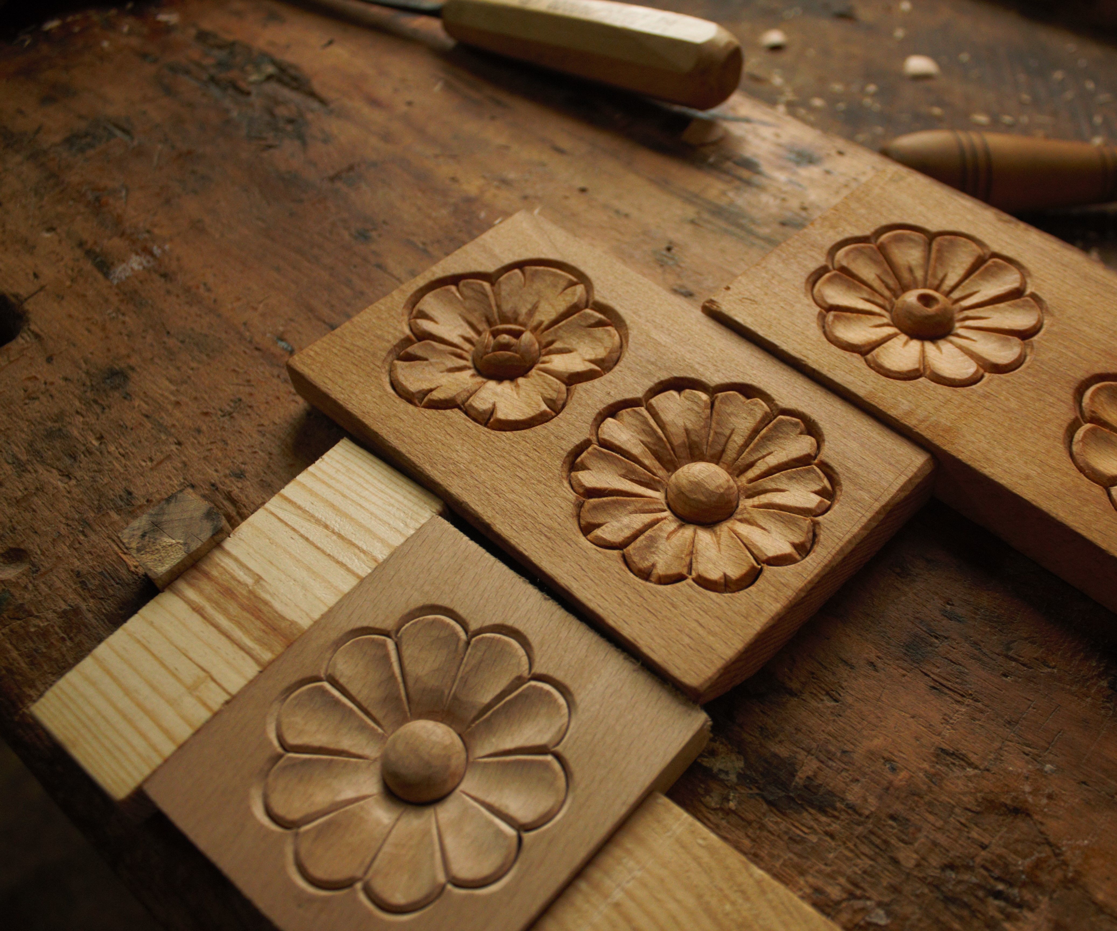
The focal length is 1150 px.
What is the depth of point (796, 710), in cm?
35.0
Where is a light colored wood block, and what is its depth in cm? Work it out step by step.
Location: (593, 451)
Edges: (356, 316), (852, 567)
Apparent span = sqrt((852 - 356)^2 + (567 - 316)^2) = 556 px
True span: about 18.2 cm
Depth = focal length * true span / apparent span = 1150 * 18.2 / 556 = 37.6 cm
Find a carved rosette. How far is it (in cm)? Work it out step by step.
Location: (418, 762)
Edges: (293, 845), (543, 682)
Apparent span = sqrt((543 - 293)^2 + (845 - 682)^2) = 298 px
True span: about 8.3 cm
Depth = focal length * true span / apparent span = 1150 * 8.3 / 298 = 32.0 cm
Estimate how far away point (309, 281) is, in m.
0.445
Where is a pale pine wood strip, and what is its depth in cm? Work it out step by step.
Location: (229, 615)
Edges: (72, 752), (397, 474)
Apparent span = sqrt((397 - 72)^2 + (752 - 474)^2) = 428 px
True span: about 12.7 cm
Depth = focal length * true span / apparent span = 1150 * 12.7 / 428 = 34.1 cm
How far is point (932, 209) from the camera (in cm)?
43.7
